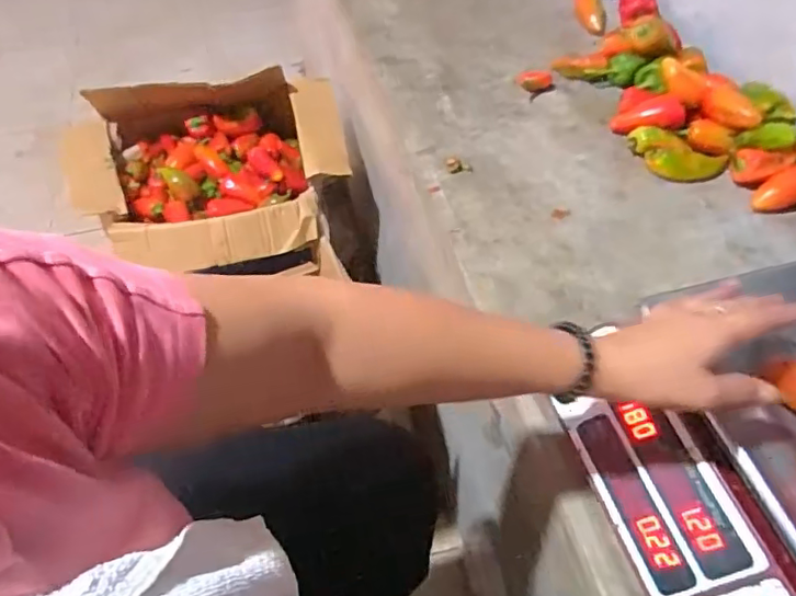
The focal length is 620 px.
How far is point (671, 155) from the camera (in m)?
0.742
